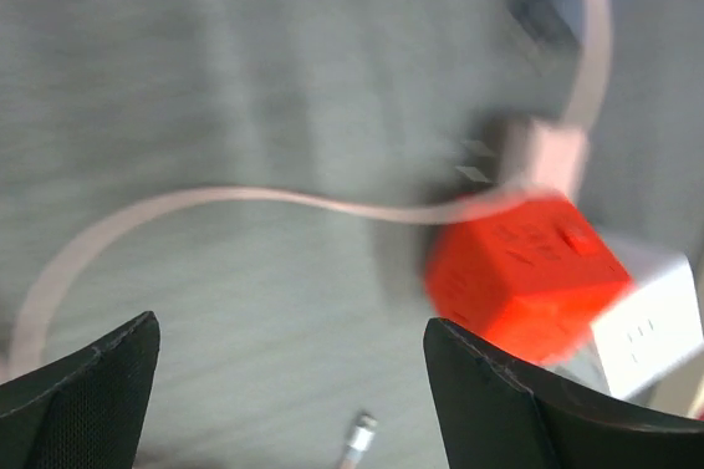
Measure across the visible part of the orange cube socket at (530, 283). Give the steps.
Physical span ≈ 7.3 cm
Opposite edges: (469, 222), (585, 338)
Span in pixels = √((585 − 469)² + (338 − 222)²) = 164 px
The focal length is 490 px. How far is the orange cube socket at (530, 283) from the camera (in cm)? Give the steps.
Depth = focal length × physical span / span in pixels = 490 × 7.3 / 164 = 21.8 cm
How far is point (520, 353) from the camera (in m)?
0.216
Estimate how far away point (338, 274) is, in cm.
25.4
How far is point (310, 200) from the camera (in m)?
0.236
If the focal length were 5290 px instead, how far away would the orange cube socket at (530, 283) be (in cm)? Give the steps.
Depth = focal length × physical span / span in pixels = 5290 × 7.3 / 164 = 235.5 cm
